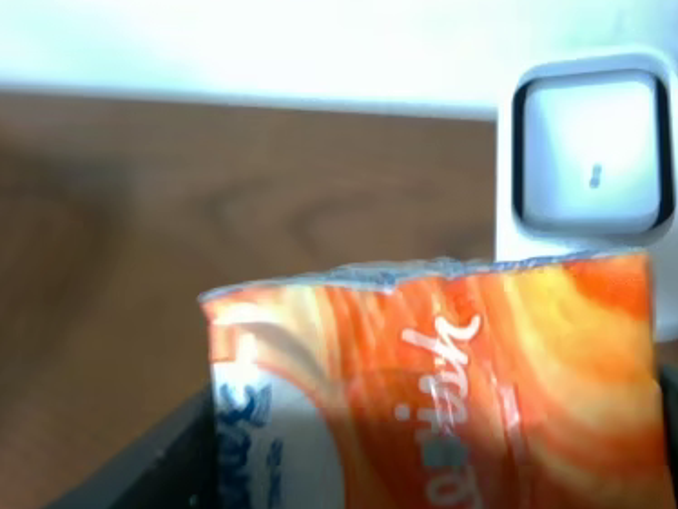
Pointing the fingers straight at the orange-red snack packet calls for a shift of 2 mm right and 17 mm up.
